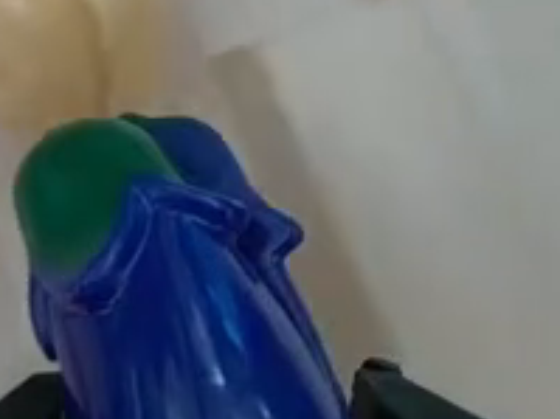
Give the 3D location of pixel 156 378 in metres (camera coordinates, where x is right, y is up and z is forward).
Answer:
(-0.012, -0.016, 0.083)

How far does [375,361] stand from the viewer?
0.476 ft

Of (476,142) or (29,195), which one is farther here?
(476,142)

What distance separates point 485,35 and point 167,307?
0.091 meters

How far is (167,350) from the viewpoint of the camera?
0.084m

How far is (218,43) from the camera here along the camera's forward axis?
15.5 cm

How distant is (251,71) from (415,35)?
0.088 ft

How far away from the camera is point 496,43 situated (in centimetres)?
15.7

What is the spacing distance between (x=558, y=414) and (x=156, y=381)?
0.089m

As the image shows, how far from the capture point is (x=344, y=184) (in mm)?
154

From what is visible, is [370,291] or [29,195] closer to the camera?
[29,195]

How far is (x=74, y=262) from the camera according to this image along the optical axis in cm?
9.1

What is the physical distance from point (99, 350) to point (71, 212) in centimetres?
1.6

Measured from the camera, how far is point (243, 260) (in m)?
0.092

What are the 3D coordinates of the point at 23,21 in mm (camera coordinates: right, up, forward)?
(-34, 25, 118)

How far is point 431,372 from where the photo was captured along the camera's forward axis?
15.2cm

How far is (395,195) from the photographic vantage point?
0.505 ft

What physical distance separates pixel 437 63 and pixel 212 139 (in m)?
0.061

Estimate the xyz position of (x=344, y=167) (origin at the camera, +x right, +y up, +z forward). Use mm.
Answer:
(10, 7, 154)
